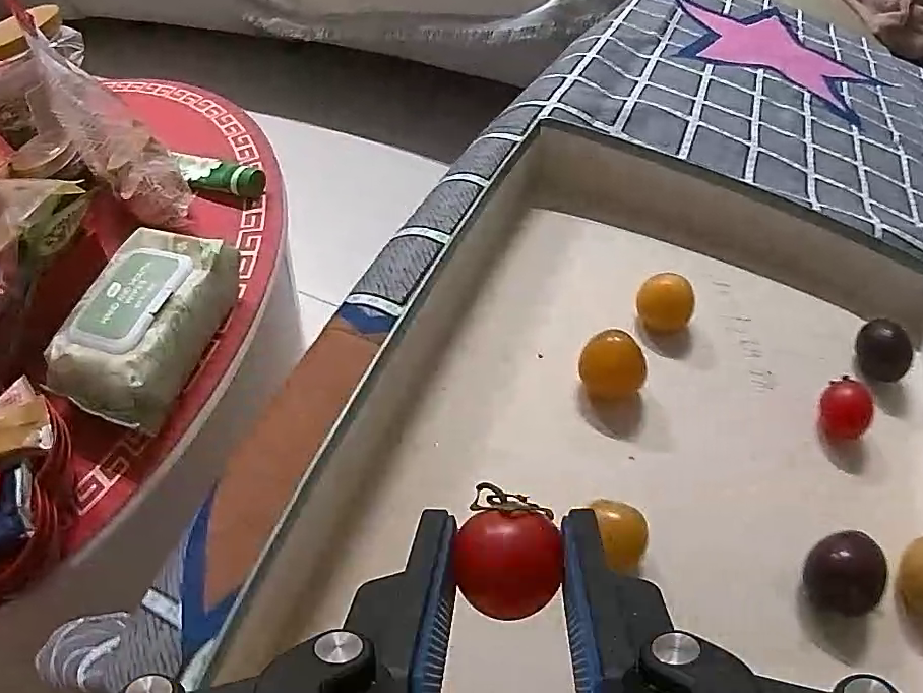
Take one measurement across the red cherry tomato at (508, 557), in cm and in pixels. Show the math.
True size ≈ 2.4 cm
Edges: (485, 616), (531, 502)
Size in the image = √((531 - 485)² + (616 - 502)²) = 123 px
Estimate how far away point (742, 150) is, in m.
0.34
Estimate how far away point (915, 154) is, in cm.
38.7
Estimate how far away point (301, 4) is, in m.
1.10
